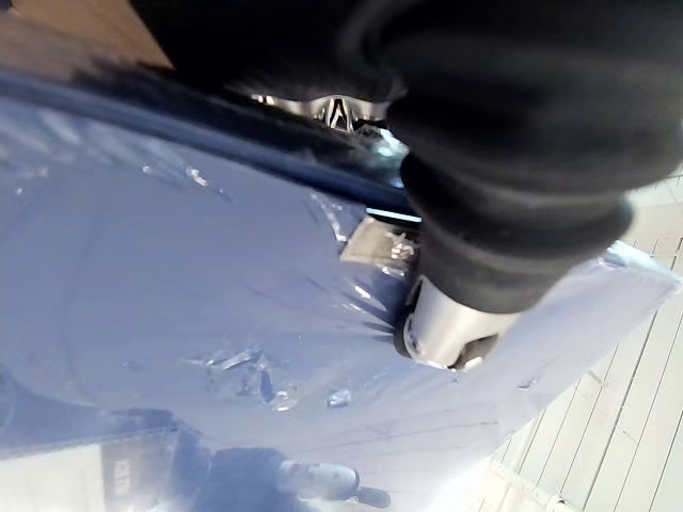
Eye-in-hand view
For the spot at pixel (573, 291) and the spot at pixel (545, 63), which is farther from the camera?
spot at pixel (573, 291)
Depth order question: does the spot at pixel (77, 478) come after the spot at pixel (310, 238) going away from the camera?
yes
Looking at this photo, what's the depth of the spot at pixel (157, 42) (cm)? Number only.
7.3
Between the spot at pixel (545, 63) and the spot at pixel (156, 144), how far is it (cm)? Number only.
6.4
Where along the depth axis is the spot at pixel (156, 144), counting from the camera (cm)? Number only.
6.1
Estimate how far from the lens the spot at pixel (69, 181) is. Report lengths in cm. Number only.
6.2
